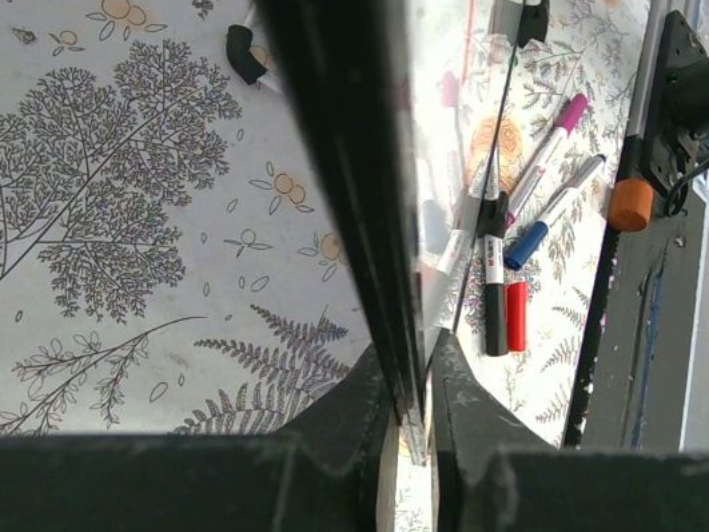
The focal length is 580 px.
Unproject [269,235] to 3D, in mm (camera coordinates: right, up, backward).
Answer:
(-37, 13, -261)

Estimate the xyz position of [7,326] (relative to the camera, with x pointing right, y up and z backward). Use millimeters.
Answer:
(-115, -20, -205)

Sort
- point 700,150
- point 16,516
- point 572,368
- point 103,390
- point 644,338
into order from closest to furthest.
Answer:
point 16,516 < point 103,390 < point 572,368 < point 644,338 < point 700,150

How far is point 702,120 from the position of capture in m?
0.46

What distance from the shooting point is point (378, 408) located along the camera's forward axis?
9.2 cm

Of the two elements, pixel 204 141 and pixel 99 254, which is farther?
pixel 204 141

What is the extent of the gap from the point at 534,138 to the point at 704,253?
23.5 centimetres

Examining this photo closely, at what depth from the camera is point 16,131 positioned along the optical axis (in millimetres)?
215

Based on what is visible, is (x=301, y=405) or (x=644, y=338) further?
(x=644, y=338)

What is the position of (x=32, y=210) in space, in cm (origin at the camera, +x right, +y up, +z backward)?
(-11.2, 1.9, -21.4)

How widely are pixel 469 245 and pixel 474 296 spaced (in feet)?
0.10

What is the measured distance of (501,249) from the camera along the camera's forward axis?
32.7 cm

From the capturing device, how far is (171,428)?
227mm

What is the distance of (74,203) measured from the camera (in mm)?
221

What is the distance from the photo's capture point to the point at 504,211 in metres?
0.33

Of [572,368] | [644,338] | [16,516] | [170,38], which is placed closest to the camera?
[16,516]

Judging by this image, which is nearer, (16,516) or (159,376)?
(16,516)

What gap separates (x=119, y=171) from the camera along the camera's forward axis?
0.23 m

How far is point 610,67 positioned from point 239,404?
0.40 metres

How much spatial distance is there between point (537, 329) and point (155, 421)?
9.00 inches

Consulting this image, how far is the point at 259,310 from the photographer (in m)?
0.25

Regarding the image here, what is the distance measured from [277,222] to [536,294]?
0.18 meters

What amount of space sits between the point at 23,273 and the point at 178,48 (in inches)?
4.33
